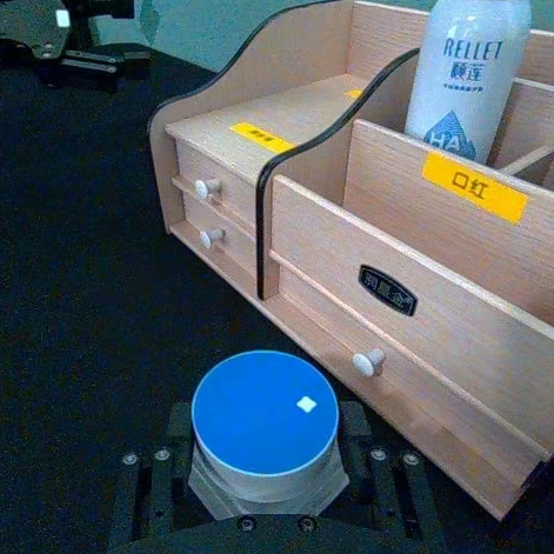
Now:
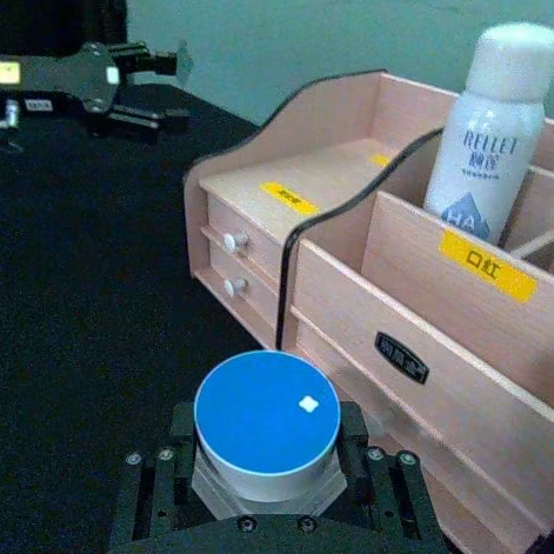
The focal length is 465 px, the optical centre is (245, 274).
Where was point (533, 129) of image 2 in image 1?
[518, 29]
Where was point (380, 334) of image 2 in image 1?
[364, 267]
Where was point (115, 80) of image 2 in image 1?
[66, 23]
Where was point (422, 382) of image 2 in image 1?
[411, 314]
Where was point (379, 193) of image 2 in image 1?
[356, 122]
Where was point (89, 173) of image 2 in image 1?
[54, 136]
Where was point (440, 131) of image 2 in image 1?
[418, 49]
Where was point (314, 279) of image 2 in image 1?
[292, 217]
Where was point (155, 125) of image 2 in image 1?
[113, 69]
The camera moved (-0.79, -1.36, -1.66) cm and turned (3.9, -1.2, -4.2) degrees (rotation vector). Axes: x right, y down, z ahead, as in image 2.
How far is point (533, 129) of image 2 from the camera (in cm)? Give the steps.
In image 1: (518, 29)
Lens distortion: small
Without the rotation = (518, 29) rotated by (-3.9, 1.2, 4.2) degrees = (538, 86)
Shift in y = 86 − 129 = -43 px
Pixels from centre = 86 − 274 = -188 px
Depth = (focal length × move down − pixels from centre × move ahead) ÷ shift = (465 × (-1.36) − (-188) × (-1.66)) ÷ (-43) = (-632.4 − 312.08) ÷ (-43) = -944.48 ÷ (-43) = 22.0 cm
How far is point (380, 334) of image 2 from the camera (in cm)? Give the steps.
In image 1: (364, 267)
Lens distortion: small
Without the rotation = (364, 267) rotated by (-3.9, 1.2, 4.2) degrees = (374, 308)
Shift in y = 308 − 334 = -26 px
Pixels from centre = 308 − 274 = 34 px
Depth = (focal length × move down − pixels from centre × move ahead) ÷ shift = (465 × (-1.36) − 34 × (-1.66)) ÷ (-26) = (-632.4 − (-56.44)) ÷ (-26) = -575.96 ÷ (-26) = 22.2 cm
